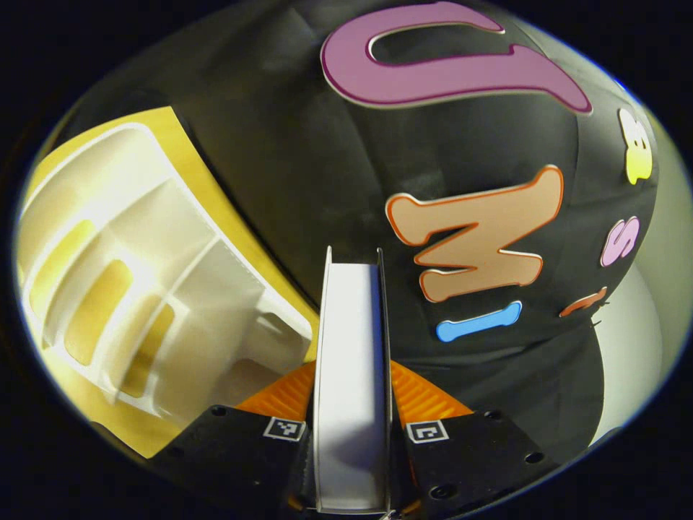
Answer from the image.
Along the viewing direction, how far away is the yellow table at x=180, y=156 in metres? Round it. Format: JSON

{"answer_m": 0.33}

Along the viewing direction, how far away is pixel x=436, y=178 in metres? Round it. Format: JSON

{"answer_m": 0.30}

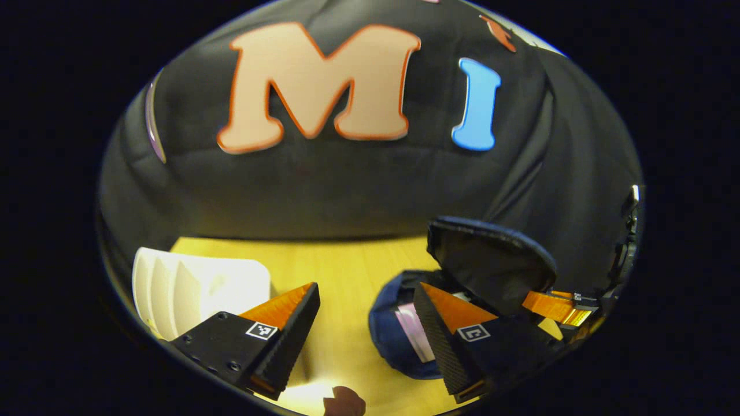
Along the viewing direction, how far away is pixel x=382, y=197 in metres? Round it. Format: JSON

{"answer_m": 0.43}

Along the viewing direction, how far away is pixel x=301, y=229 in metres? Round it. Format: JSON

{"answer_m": 0.45}

